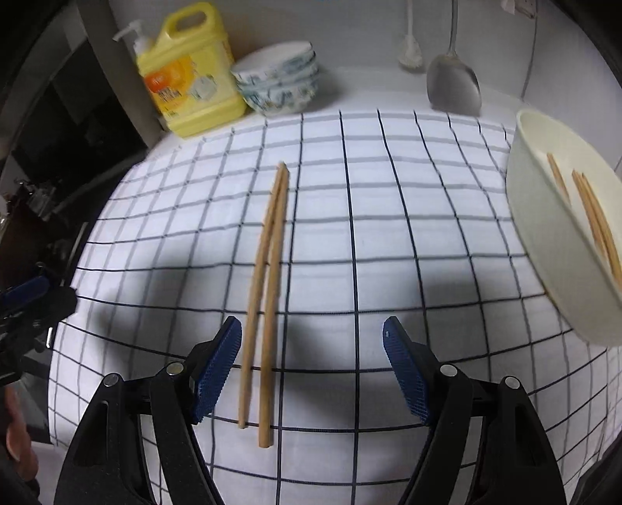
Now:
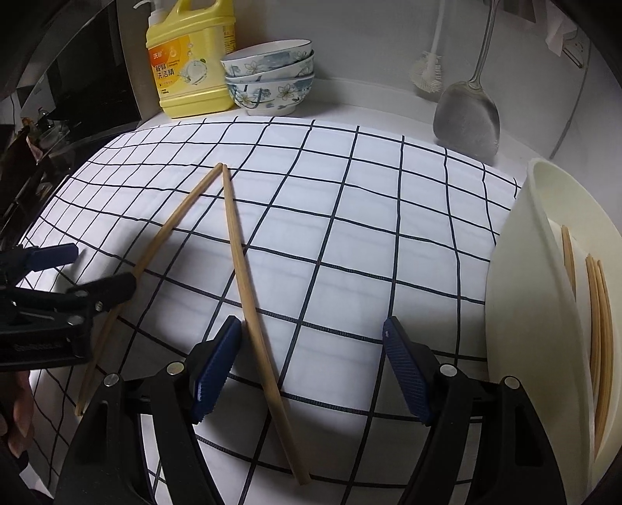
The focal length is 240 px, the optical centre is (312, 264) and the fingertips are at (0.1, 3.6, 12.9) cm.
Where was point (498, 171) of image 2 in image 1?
[488, 120]
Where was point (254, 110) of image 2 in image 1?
[276, 112]
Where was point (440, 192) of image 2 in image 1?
[456, 151]
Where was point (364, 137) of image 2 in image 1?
[384, 118]
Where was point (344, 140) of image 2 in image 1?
[370, 123]
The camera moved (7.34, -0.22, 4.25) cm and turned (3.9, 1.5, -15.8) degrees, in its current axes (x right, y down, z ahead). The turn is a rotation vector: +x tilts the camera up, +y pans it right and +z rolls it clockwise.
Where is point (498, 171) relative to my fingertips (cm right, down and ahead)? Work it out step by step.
Match in image 1: (488, 120)
Lens distortion: too large to triangulate
Depth by eye ≈ 19.1 cm
Right of the camera ≈ 20.8 cm
Down from the camera ≈ -10.5 cm
From the fingertips = (right, down, depth) - fingertips = (20.8, -10.5, 19.1) - (0.1, 3.6, 12.9) = (20.7, -14.1, 6.2) cm
Is that point where the fingertips would close? no
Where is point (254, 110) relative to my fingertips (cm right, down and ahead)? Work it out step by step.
Match in image 1: (276, 112)
Lens distortion: too large to triangulate
Depth by eye ≈ 24.8 cm
Right of the camera ≈ -7.3 cm
Down from the camera ≈ -19.4 cm
From the fingertips = (right, down, depth) - fingertips = (-7.3, -19.4, 24.8) - (0.1, 3.6, 12.9) = (-7.4, -23.0, 11.9) cm
Is that point where the fingertips would close? no
